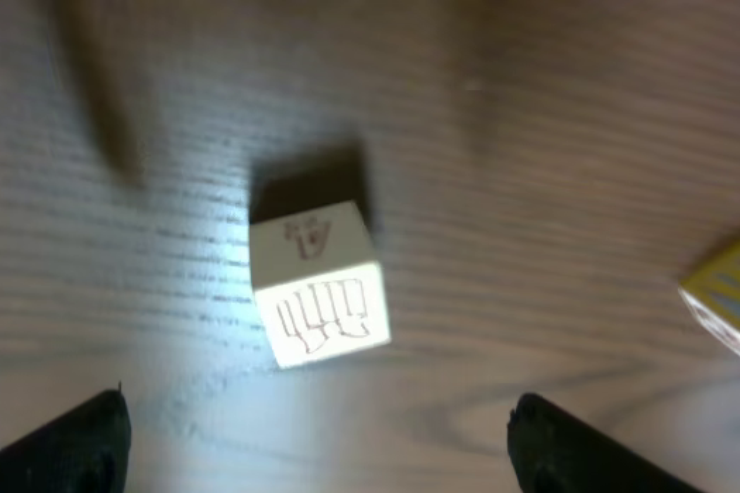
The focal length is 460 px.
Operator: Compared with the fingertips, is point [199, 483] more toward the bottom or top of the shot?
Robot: bottom
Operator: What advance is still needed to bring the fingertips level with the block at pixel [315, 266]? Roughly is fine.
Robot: roughly 1 in
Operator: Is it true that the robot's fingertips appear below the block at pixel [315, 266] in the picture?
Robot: yep
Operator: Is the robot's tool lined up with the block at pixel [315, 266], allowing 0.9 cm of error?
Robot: nope
